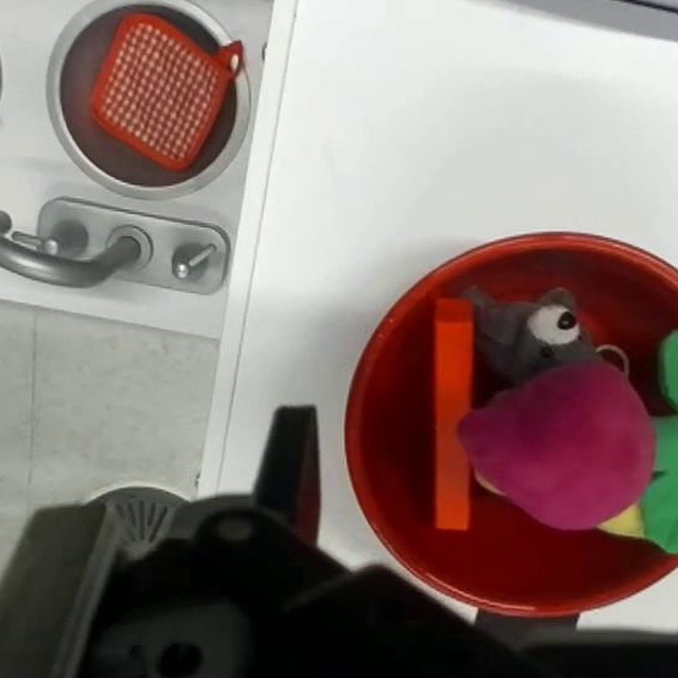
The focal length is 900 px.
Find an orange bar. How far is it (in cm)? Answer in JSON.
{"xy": [457, 315], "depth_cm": 34.5}
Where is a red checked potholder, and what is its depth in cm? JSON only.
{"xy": [164, 81], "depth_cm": 75.1}
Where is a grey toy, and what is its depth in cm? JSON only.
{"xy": [533, 340], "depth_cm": 34.9}
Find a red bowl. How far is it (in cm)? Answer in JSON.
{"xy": [528, 569], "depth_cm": 38.6}
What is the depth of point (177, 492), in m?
1.347
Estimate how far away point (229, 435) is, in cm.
40.5
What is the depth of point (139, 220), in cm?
75.7
